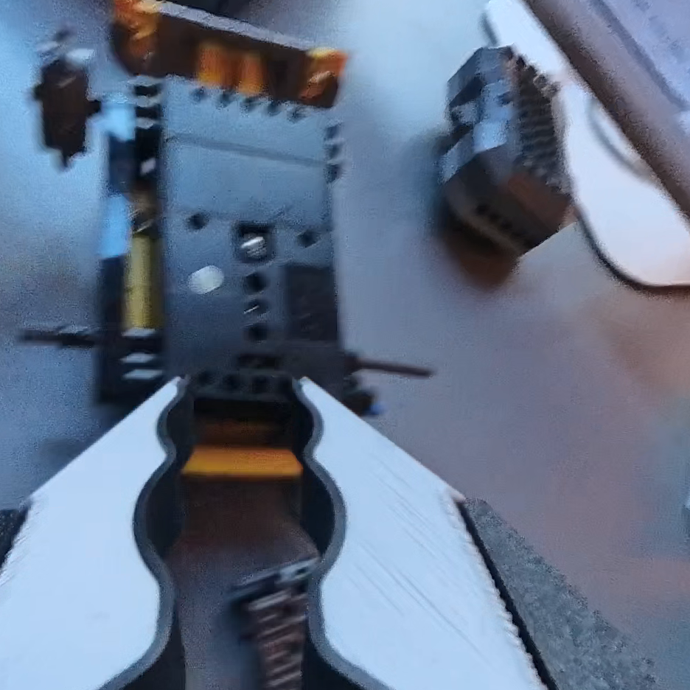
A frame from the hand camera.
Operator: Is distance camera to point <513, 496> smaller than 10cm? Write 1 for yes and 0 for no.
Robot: 0
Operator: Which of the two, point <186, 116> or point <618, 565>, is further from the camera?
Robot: Point <618, 565>.
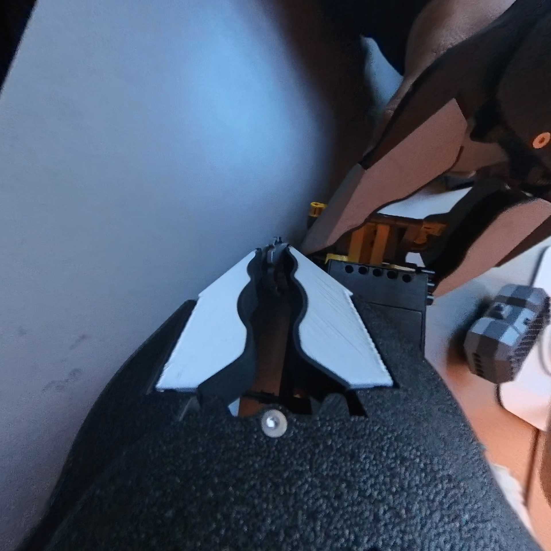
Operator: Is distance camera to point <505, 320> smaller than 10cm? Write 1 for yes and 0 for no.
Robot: 0
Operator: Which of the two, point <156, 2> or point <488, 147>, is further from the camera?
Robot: Point <156, 2>.
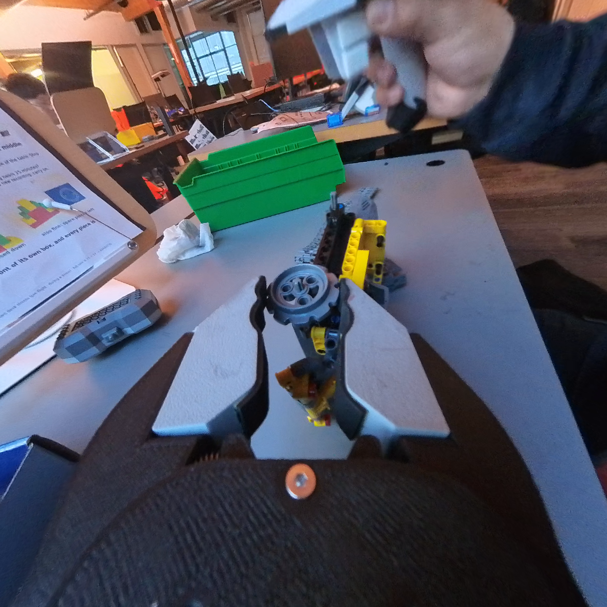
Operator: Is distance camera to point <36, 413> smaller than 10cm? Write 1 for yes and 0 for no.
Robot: 0
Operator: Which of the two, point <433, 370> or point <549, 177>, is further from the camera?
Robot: Point <549, 177>.
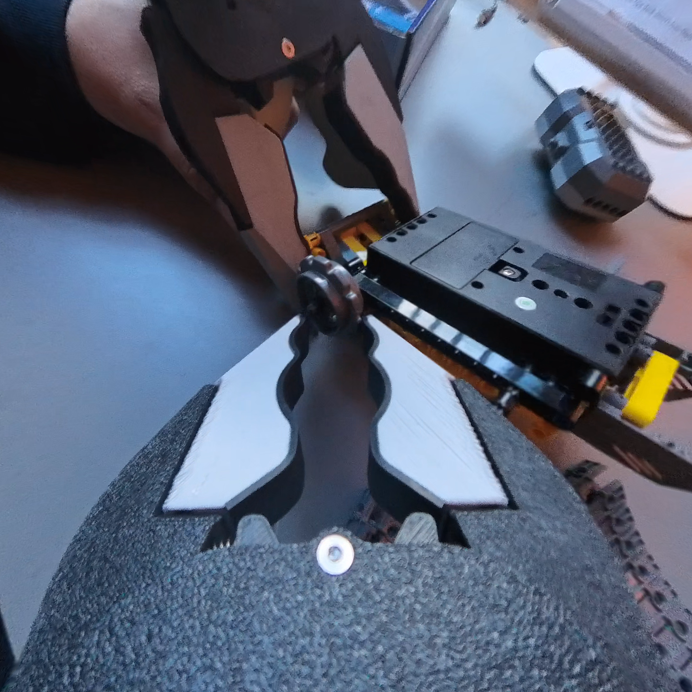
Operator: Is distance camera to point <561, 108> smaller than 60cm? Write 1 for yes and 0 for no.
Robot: 1
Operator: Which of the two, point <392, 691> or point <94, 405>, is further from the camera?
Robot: Point <94, 405>.
